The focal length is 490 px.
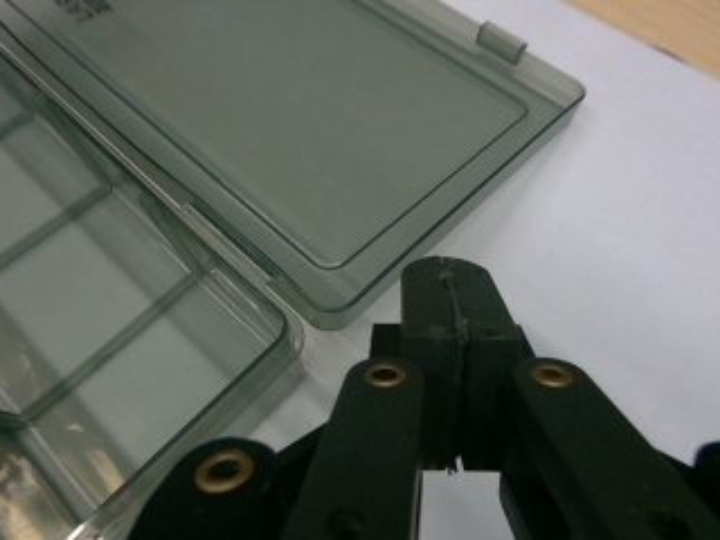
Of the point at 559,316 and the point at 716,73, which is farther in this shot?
the point at 716,73

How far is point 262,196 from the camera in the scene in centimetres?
16.7

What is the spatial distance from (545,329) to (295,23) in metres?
0.160

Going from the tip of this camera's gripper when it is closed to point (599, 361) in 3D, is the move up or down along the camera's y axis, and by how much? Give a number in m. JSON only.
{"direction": "down", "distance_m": 0.021}

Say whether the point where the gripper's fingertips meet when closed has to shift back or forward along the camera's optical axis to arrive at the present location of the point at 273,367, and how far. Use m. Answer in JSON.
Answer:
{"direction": "forward", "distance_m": 0.031}

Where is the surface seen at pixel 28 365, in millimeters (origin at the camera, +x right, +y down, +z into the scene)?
(-94, 27, 146)

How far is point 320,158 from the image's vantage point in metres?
0.175

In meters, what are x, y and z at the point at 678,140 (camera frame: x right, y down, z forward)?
(0.121, -0.049, 0.175)

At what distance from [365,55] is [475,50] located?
4.5cm

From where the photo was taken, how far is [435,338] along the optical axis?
0.077 meters

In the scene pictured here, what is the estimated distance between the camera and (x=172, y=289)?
0.506 feet

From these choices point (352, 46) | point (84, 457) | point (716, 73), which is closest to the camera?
point (84, 457)

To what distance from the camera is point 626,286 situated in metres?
0.151

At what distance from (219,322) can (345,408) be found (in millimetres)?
94

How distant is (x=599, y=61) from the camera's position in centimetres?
19.5

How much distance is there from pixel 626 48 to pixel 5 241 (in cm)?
24.3

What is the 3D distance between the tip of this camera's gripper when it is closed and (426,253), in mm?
50

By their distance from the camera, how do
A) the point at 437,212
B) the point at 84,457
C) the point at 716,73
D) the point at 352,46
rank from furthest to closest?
1. the point at 716,73
2. the point at 352,46
3. the point at 437,212
4. the point at 84,457

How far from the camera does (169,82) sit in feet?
0.624

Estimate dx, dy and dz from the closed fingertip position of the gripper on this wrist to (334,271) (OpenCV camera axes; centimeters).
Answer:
(-2.6, -0.6, 4.3)

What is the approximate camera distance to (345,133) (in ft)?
0.589

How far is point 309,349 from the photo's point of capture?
0.145 meters

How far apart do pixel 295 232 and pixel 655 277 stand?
0.387 ft

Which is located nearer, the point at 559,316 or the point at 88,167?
the point at 559,316

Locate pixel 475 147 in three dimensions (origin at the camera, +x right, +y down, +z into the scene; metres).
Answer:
(0.042, -0.044, 0.173)

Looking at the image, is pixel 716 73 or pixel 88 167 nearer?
pixel 88 167

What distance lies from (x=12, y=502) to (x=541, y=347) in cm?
14.6
